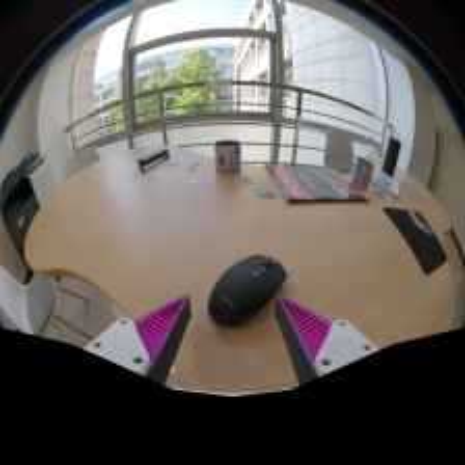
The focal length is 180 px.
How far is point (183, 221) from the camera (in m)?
0.33
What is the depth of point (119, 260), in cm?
25.7
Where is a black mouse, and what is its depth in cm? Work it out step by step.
Position in the image: (245, 287)
Edges: (226, 271), (262, 306)
Size in the image = sqrt((262 - 226)^2 + (306 - 271)^2) = 50 px
Actual size: about 5.7 cm
Depth = focal length * actual size / size in the image = 180 * 5.7 / 50 = 20.5 cm
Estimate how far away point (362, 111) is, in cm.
125.9
